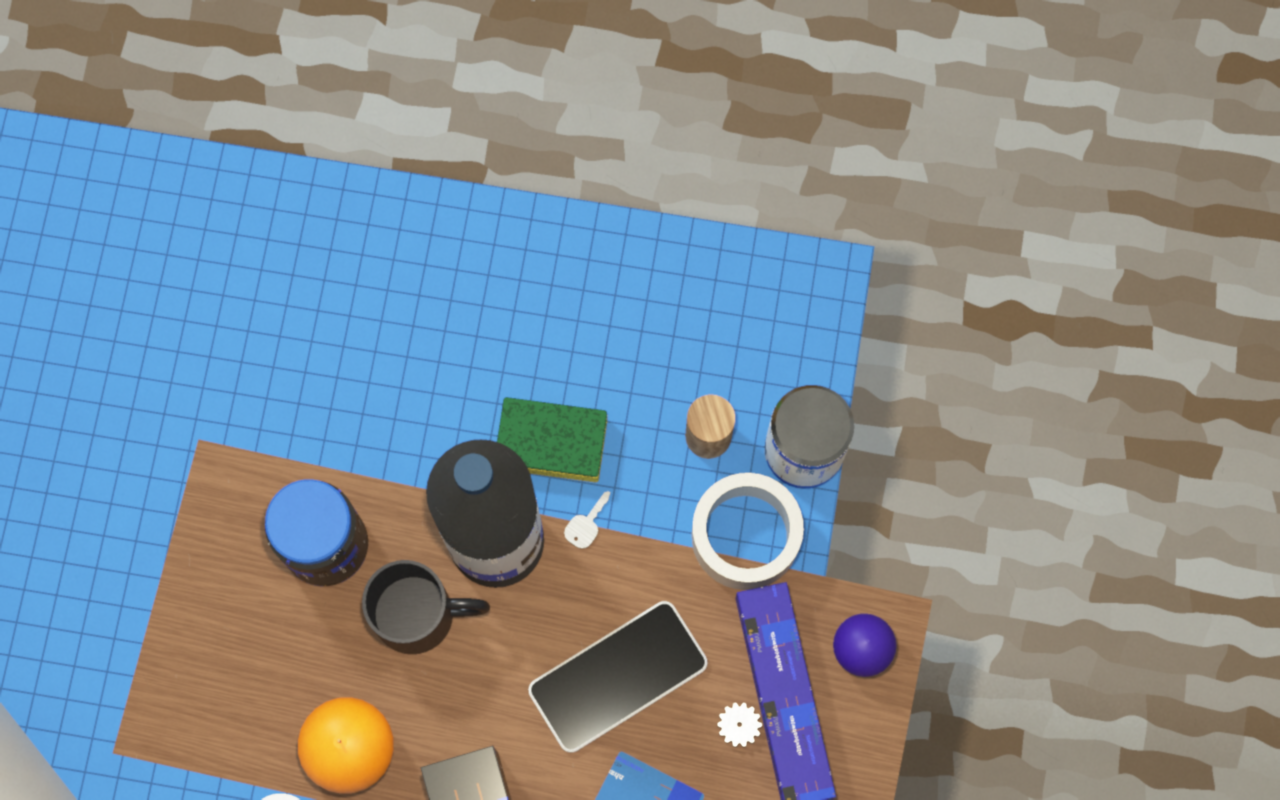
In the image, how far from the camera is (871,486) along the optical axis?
303.9 cm

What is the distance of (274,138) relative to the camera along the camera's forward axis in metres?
3.15

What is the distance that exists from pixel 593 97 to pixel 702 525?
1.26 meters

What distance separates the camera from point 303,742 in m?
1.97

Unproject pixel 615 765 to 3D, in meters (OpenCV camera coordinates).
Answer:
(-0.022, 0.329, 2.032)

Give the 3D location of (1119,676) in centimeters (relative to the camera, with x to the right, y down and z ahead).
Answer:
(63.3, 36.5, 298.0)

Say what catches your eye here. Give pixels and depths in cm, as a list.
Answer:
- can [808, 436]: 199.1 cm
- jar [316, 532]: 195.7 cm

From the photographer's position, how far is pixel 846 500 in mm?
3034

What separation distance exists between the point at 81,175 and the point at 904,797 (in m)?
1.39

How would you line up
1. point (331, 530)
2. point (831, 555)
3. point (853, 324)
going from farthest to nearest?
point (831, 555) → point (853, 324) → point (331, 530)

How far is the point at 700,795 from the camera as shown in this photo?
6.645 ft

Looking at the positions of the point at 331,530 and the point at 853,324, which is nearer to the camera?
the point at 331,530

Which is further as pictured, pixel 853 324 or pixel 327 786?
pixel 853 324

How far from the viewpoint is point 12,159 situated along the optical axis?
2166 mm

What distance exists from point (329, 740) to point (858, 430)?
1259 millimetres

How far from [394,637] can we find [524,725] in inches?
5.63

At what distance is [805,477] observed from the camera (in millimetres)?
2038

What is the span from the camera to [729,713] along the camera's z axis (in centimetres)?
203.2
